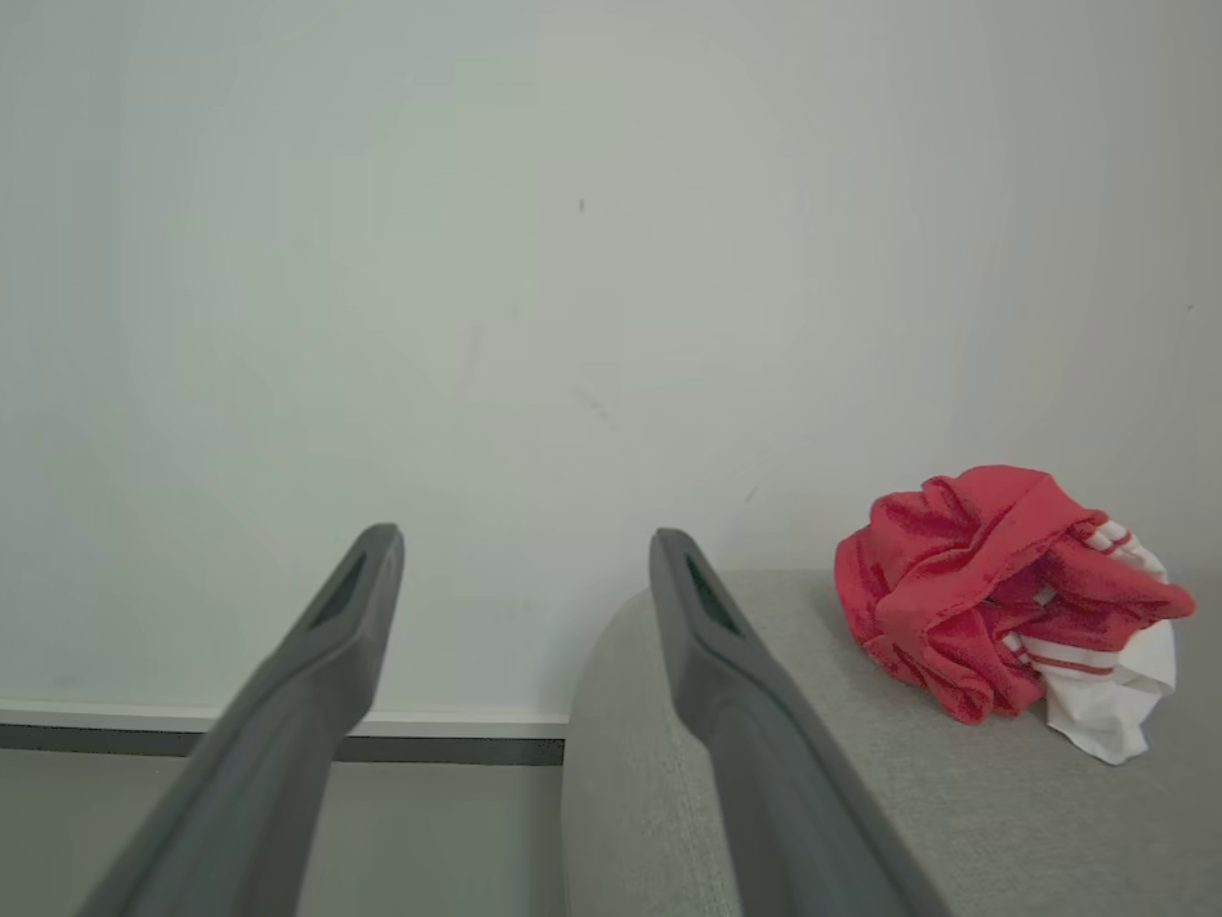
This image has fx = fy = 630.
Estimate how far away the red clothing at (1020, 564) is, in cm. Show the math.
True size ≈ 12.9 cm
Edge pixels: (868, 653), (1105, 515)
Size in pixels = √((1105 − 868)² + (653 − 515)²) = 274 px
Depth = focal length × true size ÷ size in pixels = 630 × 12.9 ÷ 274 = 29.7 cm
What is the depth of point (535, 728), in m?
0.701
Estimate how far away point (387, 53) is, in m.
0.451
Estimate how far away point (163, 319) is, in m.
0.523
